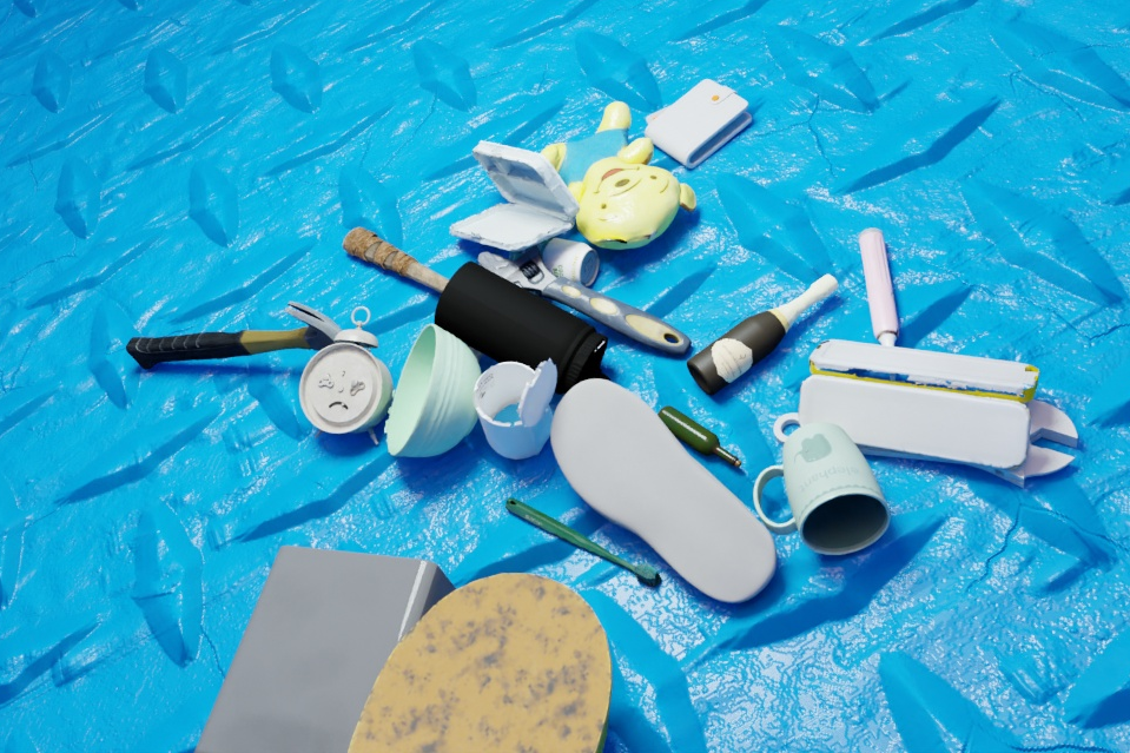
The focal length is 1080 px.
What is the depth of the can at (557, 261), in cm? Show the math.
Edge pixels: (517, 255), (597, 277)
Actual span across the line of sight ≈ 10.0 cm
Span in pixels = √((597 − 517)² + (277 − 255)²) = 83 px
Depth = focal length × actual span / span in pixels = 1080 × 10.0 / 83 = 130.1 cm
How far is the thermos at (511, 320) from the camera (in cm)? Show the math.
Edge pixels: (441, 292), (603, 375)
Actual span across the line of sight ≈ 20.1 cm
Span in pixels = √((603 − 441)² + (375 − 292)²) = 182 px
Depth = focal length × actual span / span in pixels = 1080 × 20.1 / 182 = 119.3 cm
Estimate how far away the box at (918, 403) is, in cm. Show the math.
Edge pixels: (800, 389), (1029, 419)
Actual span across the line of sight ≈ 22.0 cm
Span in pixels = √((1029 − 800)² + (419 − 389)²) = 231 px
Depth = focal length × actual span / span in pixels = 1080 × 22.0 / 231 = 102.9 cm
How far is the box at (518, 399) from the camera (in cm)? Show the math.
Edge pixels: (515, 361), (515, 460)
Actual span across the line of sight ≈ 10.2 cm
Span in pixels = 460 − 361 = 99 px
Depth = focal length × actual span / span in pixels = 1080 × 10.2 / 99 = 111.3 cm
